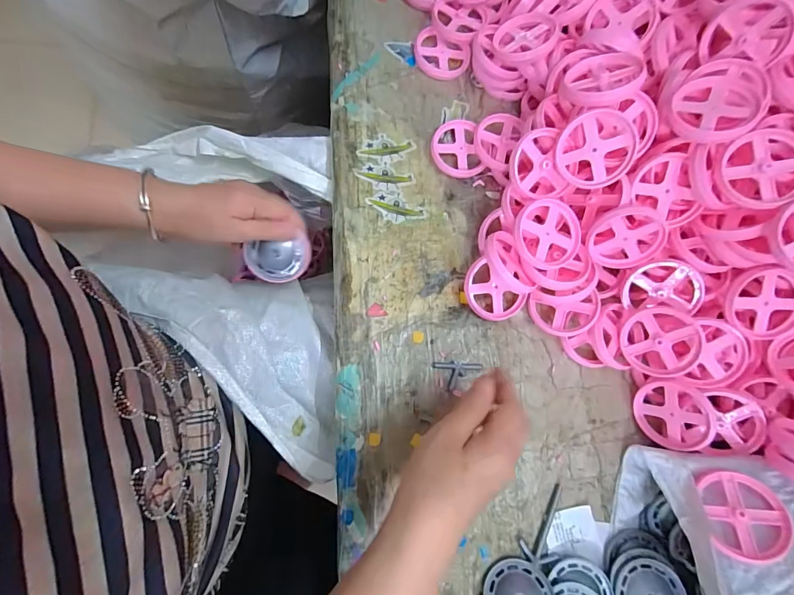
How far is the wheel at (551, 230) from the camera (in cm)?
35.7
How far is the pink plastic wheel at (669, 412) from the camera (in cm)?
35.0
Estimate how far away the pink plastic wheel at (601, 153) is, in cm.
34.5
